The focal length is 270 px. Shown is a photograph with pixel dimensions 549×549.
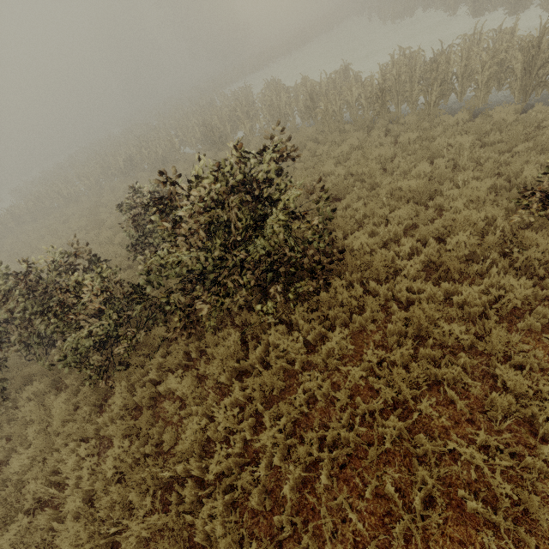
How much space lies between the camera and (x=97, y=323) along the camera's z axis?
5.83 meters

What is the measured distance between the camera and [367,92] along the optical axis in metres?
11.7

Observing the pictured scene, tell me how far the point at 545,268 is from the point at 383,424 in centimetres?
394

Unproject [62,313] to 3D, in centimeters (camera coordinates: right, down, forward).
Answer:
(-486, 89, 628)

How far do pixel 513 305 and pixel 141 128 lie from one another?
34.8 m

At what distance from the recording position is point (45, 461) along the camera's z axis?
19.5 ft

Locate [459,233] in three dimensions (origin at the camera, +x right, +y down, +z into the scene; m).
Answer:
(3.70, -0.82, 5.49)

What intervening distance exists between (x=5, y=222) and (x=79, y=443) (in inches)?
969

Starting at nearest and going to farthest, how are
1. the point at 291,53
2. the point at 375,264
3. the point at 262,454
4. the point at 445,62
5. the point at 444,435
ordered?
the point at 444,435 → the point at 262,454 → the point at 375,264 → the point at 445,62 → the point at 291,53

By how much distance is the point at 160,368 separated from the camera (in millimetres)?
6594

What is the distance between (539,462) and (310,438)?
9.30ft

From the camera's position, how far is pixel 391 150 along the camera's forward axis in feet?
29.7

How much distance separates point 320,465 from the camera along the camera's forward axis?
4.19 metres

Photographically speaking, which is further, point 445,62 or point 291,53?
point 291,53

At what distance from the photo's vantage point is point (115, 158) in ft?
69.3

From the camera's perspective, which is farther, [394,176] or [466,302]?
[394,176]

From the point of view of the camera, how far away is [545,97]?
28.9 ft

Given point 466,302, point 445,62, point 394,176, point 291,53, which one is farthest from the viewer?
point 291,53

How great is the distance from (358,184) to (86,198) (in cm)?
2093

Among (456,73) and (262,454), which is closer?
(262,454)

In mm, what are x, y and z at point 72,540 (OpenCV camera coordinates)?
(-3243, 4275, 4406)

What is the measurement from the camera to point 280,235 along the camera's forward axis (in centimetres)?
470

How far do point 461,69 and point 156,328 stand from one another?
13356mm
